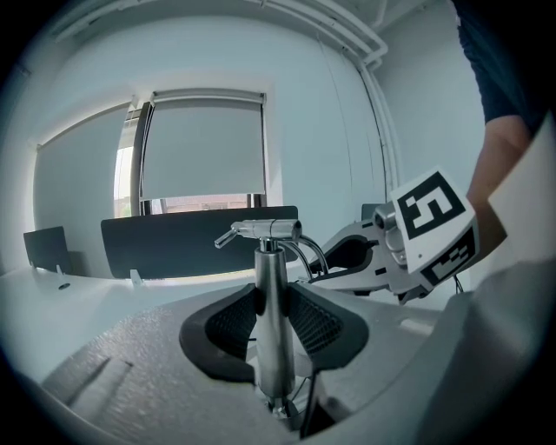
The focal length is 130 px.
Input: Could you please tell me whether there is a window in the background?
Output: Yes, there is a window with a shade pulled partly down.
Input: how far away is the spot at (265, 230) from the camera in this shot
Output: 9.6 cm
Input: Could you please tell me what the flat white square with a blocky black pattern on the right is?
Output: It is a printed visual tracking marker.
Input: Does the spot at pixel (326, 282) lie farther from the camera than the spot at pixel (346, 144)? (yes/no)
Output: no
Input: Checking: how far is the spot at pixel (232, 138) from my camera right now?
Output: 68.1 cm
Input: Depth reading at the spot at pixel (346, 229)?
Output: 17.1 cm
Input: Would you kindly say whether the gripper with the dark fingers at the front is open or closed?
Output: It is closed around a shiny metal cylinder.
